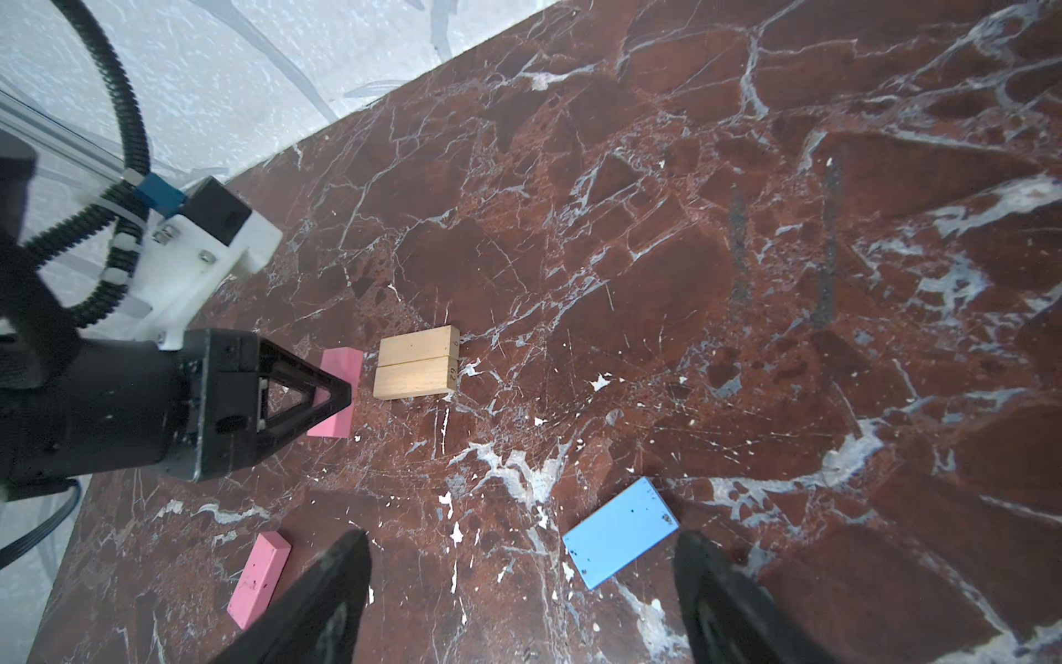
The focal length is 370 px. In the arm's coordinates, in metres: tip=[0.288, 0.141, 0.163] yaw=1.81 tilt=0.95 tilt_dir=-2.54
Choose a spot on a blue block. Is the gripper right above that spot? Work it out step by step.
Blue block: pixel (625, 529)
Spot straight below the gripper: (622, 522)
Error right in the image ≈ 0.001 m
Error up in the image ≈ -0.003 m
Image right, in the arm's axes = (cos(yaw), sin(yaw)) = (cos(1.81), sin(1.81)) = (-0.237, 0.972)
Image up, in the arm's axes = (-sin(yaw), cos(yaw)) = (-0.972, -0.237)
Move = error right · image right + error up · image up = 0.001 · (-0.237, 0.972) + (-0.003) · (-0.972, -0.237) = (0.003, 0.002) m
Goal = tip + move = (0.288, 0.141) + (0.003, 0.002) = (0.291, 0.143) m
Length of the move = √(0.003² + 0.002²) = 0.004 m
Lined up (within 0.02 m)? 0.004 < 0.02, so yes
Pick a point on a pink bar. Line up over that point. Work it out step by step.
Pink bar: pixel (252, 596)
Spot straight below the gripper: (622, 522)
Error right in the image ≈ -0.305 m
Error up in the image ≈ -0.056 m
Image right, in the arm's axes = (cos(yaw), sin(yaw)) = (cos(1.81), sin(1.81)) = (-0.237, 0.972)
Image up, in the arm's axes = (-sin(yaw), cos(yaw)) = (-0.972, -0.237)
Move = error right · image right + error up · image up = -0.305 · (-0.237, 0.972) + (-0.056) · (-0.972, -0.237) = (0.127, -0.283) m
Goal = tip + move = (0.288, 0.141) + (0.127, -0.283) = (0.415, -0.142) m
Length of the move = √(0.127² + (-0.283)²) = 0.310 m
Lined up already (within 0.02 m)? 0.310 ≥ 0.02, so no
